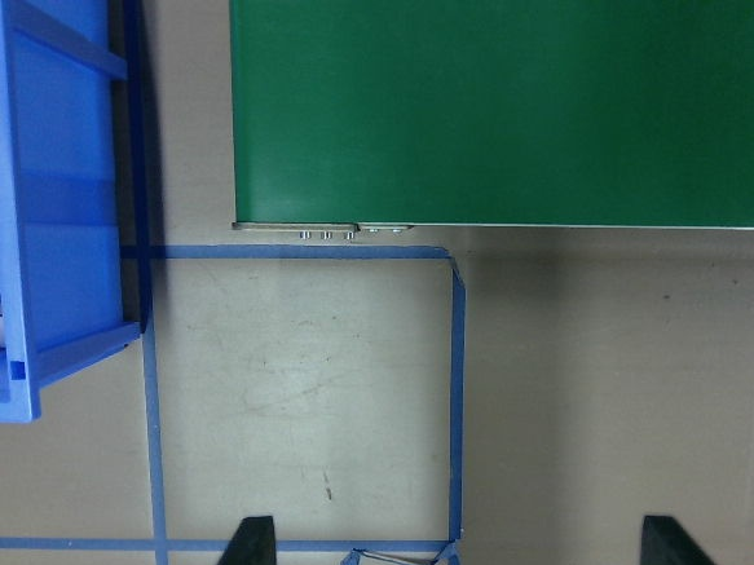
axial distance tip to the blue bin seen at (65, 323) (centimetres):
21.8
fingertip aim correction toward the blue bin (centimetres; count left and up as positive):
(+23.5, +2.6)
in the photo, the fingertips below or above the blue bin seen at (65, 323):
below
